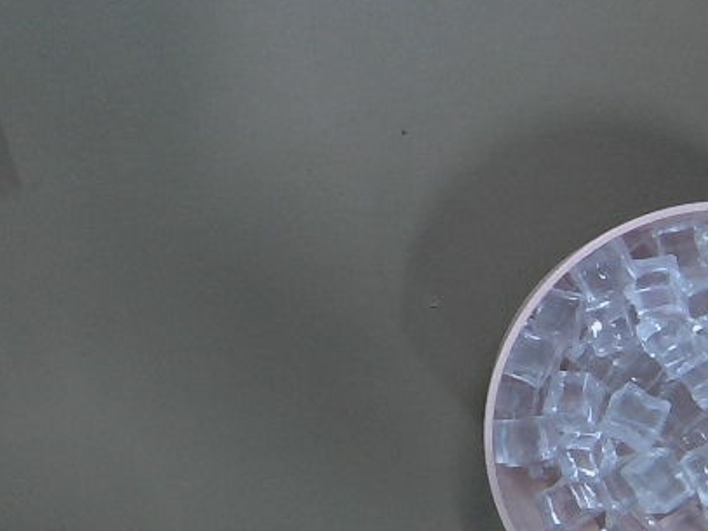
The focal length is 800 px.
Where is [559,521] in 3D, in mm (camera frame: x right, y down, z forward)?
(101, 126, 400)

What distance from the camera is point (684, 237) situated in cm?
36.3

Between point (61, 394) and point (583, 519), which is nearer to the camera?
point (583, 519)

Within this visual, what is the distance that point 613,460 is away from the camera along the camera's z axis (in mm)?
387

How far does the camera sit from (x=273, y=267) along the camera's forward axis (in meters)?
0.44

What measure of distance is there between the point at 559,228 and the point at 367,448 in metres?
0.16

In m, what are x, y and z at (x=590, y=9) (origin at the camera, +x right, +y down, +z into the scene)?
(0.123, -0.134, 0.423)

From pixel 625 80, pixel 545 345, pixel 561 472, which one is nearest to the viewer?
pixel 545 345

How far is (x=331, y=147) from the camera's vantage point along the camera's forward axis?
43.0 cm

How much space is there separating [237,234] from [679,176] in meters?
0.24

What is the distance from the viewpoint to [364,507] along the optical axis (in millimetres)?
450

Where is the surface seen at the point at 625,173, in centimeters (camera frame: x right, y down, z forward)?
(14.4, -4.9, 43.1)

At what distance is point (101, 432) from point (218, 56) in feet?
0.71

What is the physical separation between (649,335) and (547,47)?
0.520ft

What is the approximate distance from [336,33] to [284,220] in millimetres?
102

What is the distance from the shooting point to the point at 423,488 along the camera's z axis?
0.45 meters

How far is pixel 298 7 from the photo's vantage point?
42.3cm

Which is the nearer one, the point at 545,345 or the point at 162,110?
the point at 545,345

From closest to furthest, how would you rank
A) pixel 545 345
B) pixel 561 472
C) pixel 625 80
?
pixel 545 345 < pixel 561 472 < pixel 625 80

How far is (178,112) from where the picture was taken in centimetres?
42.9

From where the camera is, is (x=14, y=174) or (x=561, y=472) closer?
(x=561, y=472)

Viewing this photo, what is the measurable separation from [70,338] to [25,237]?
2.38 inches

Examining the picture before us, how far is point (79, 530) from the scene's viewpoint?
453mm
